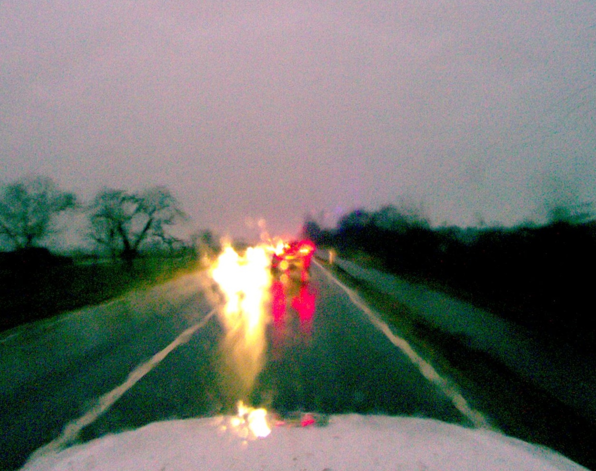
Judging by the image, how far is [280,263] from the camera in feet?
62.2

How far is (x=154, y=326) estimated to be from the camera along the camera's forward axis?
8.61 meters

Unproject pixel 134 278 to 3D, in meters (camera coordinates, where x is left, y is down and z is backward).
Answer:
(9.55, 2.51, -26.75)

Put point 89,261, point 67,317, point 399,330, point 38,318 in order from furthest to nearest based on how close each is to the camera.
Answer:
1. point 89,261
2. point 38,318
3. point 67,317
4. point 399,330

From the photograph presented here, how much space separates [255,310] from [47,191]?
38327 millimetres

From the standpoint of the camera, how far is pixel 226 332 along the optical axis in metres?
7.55

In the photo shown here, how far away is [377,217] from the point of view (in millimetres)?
55003

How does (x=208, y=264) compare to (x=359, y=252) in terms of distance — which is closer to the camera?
(x=208, y=264)

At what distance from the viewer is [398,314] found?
10.1 metres

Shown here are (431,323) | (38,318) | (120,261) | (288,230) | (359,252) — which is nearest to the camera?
(431,323)

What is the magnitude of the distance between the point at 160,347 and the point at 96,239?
37.6 meters

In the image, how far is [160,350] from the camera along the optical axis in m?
6.44

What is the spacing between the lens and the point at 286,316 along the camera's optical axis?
18797 mm

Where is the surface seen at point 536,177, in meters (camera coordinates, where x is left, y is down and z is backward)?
(-6.36, -1.51, -12.37)

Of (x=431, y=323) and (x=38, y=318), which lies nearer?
(x=431, y=323)

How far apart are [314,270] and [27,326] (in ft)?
36.4

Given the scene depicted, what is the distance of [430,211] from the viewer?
24780 mm

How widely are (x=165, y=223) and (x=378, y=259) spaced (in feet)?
69.3

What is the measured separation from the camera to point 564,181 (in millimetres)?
12274

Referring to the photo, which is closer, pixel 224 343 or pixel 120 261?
pixel 224 343

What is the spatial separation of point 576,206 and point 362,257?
29442mm

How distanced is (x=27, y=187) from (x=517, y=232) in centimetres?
4100

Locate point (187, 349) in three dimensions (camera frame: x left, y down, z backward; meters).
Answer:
(1.62, 1.64, -6.72)
